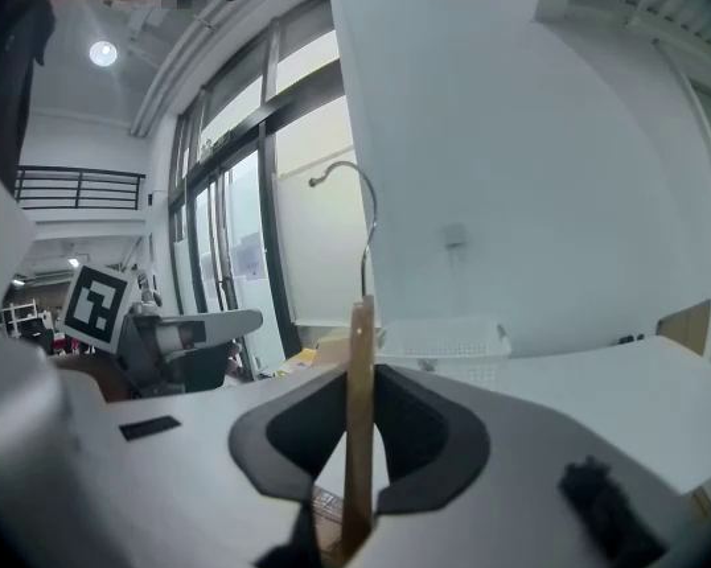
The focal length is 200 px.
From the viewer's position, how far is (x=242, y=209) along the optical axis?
174.7 centimetres

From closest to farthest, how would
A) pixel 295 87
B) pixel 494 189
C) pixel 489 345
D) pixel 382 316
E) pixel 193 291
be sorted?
pixel 489 345 → pixel 494 189 → pixel 382 316 → pixel 295 87 → pixel 193 291

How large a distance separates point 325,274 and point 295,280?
317mm

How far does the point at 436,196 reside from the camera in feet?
2.437

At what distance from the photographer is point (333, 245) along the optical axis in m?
1.395

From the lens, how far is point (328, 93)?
117.5 cm

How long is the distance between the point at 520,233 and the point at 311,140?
158.2cm

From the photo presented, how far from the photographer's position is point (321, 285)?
1497 mm

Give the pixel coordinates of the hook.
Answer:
[374, 206]

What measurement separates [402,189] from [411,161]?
13.3 cm

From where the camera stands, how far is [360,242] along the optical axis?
130.0 centimetres

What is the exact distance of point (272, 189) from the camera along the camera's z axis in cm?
154.9

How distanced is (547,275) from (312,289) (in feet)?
4.750

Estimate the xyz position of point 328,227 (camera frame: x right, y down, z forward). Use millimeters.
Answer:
(-197, -402, 1391)

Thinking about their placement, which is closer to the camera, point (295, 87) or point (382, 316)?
point (382, 316)

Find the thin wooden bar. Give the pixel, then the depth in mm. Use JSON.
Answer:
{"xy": [358, 428], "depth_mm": 88}

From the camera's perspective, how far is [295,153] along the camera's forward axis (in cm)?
145.1

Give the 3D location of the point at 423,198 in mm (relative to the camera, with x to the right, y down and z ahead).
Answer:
(287, -359, 768)

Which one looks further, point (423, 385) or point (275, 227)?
point (275, 227)
